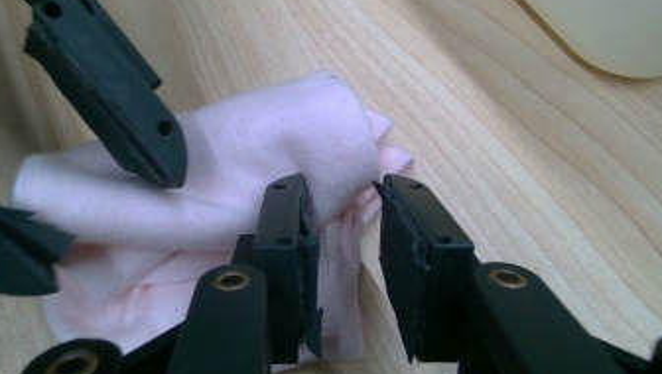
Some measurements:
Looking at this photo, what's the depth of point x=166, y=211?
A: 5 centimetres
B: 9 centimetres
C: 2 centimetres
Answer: B
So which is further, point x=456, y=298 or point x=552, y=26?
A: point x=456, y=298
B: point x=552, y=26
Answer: B
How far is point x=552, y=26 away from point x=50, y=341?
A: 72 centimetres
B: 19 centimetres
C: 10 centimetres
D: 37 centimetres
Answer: B
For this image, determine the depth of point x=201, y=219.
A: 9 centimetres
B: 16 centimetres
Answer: A
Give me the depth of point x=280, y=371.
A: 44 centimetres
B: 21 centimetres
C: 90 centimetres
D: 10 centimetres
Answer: D
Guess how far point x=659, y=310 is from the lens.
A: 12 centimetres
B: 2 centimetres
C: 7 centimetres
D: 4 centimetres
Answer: A
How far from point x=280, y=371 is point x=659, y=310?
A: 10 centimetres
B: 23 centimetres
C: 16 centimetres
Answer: A
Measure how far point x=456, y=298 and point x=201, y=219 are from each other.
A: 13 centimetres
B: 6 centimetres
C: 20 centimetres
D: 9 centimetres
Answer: B
